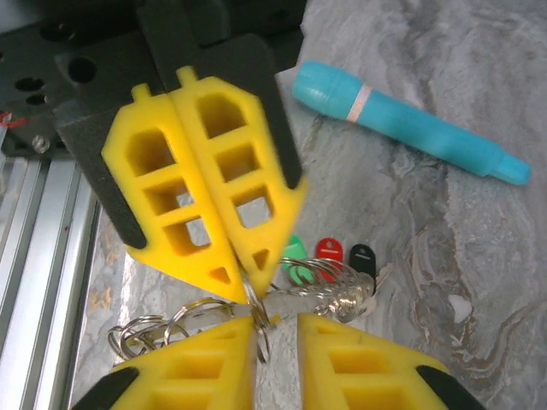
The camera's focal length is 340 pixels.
sideways move to the teal tube at (329, 90) (meters; use signs: + is left): -0.051
claw tip to the red tag at (329, 248) distance (meters): 0.187
remaining fingertip advance to the teal tube at (329, 90) (meters): 0.258
